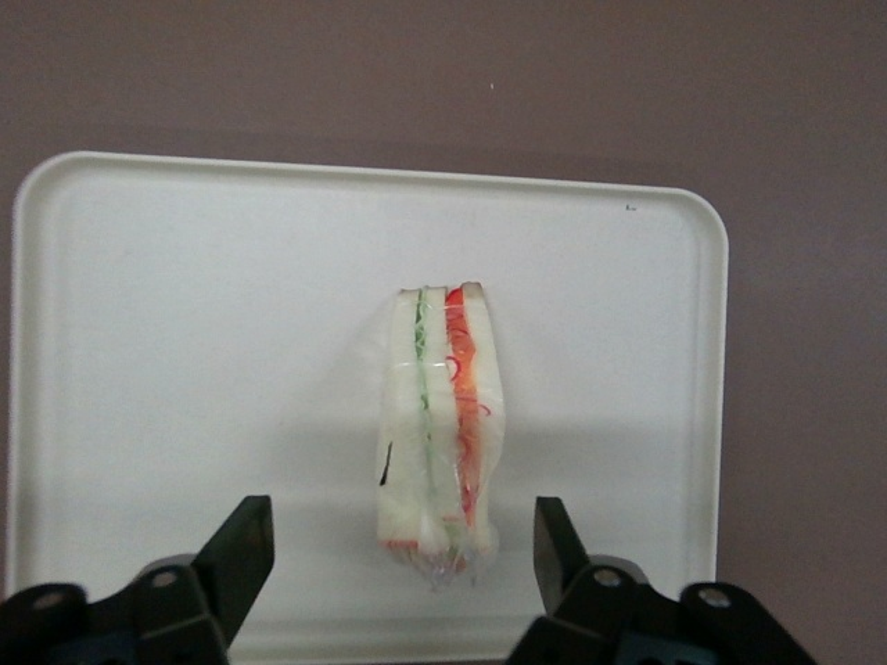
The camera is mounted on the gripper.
which direction should the robot hand go, and how much, to face the sandwich straight on
Answer:
Move 0.8 centimetres right and 0.3 centimetres up.
In gripper-forward terms, how far away is the cream tray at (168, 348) from the tips?
Answer:
12.5 centimetres.
In this picture, the cream tray is left of the gripper or right?
Answer:
Looks like left.
how far forward must the claw go to be level with the sandwich
Answer:
Roughly 6.6 centimetres.
